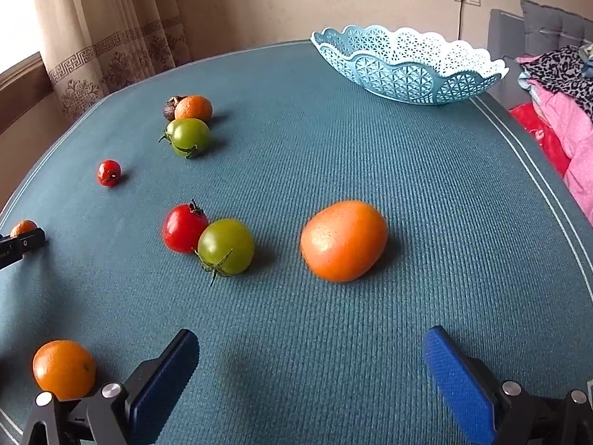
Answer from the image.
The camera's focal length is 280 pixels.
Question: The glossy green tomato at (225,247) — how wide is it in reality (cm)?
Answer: ~2.9 cm

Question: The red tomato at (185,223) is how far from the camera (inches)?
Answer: ~5.7 in

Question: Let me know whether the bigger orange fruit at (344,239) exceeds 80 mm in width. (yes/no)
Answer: no

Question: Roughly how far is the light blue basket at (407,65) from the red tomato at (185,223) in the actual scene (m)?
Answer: ~0.190 m

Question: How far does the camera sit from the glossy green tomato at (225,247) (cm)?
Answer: ~13.0 cm

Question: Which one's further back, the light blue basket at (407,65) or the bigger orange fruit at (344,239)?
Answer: the light blue basket

